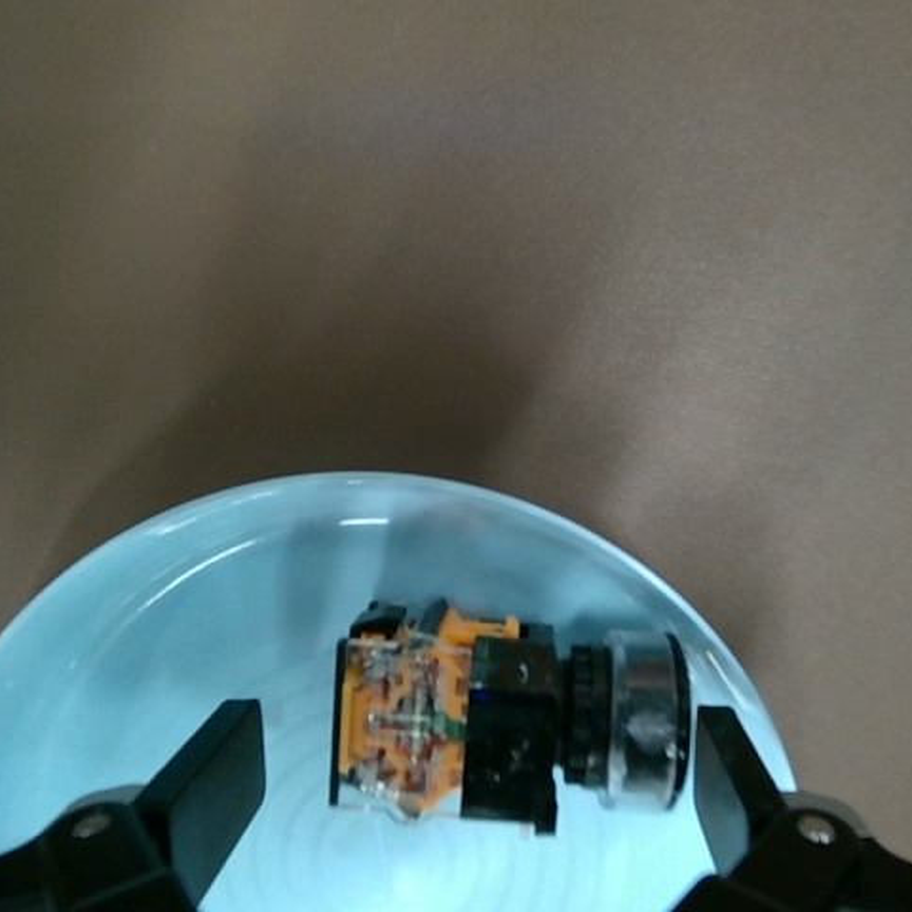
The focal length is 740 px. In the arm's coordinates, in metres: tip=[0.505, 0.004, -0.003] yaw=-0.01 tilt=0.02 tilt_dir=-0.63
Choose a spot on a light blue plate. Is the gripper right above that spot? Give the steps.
Light blue plate: at (152, 608)
Spot straight below the gripper: (486, 726)
Offset right in the image: about -0.070 m
Offset up in the image: about 0.029 m
Image right, in the arm's axes = (cos(yaw), sin(yaw)) = (cos(-0.01), sin(-0.01)) = (1.000, -0.010)
Image up, in the arm's axes = (-sin(yaw), cos(yaw)) = (0.010, 1.000)
Move = offset right * image right + offset up * image up = -0.070 * (1.000, -0.010) + 0.029 * (0.010, 1.000) = (-0.070, 0.030) m
Goal = tip + move = (0.505, 0.004) + (-0.070, 0.030) = (0.435, 0.034) m
Distance to move = sqrt((-0.070)^2 + 0.030^2) = 0.076 m
Lined up (within 0.02 m)? 0.076 >= 0.02, so no
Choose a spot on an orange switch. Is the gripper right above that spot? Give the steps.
Orange switch: at (493, 717)
Spot straight below the gripper: (486, 726)
Offset right in the image: about 0.003 m
Offset up in the image: about 0.016 m
Image right, in the arm's axes = (cos(yaw), sin(yaw)) = (cos(-0.01), sin(-0.01)) = (1.000, -0.010)
Image up, in the arm's axes = (-sin(yaw), cos(yaw)) = (0.010, 1.000)
Move = offset right * image right + offset up * image up = 0.003 * (1.000, -0.010) + 0.016 * (0.010, 1.000) = (0.003, 0.016) m
Goal = tip + move = (0.505, 0.004) + (0.003, 0.016) = (0.508, 0.020) m
Distance to move = sqrt(0.003^2 + 0.016^2) = 0.016 m
Lined up (within 0.02 m)? 0.016 < 0.02, so yes
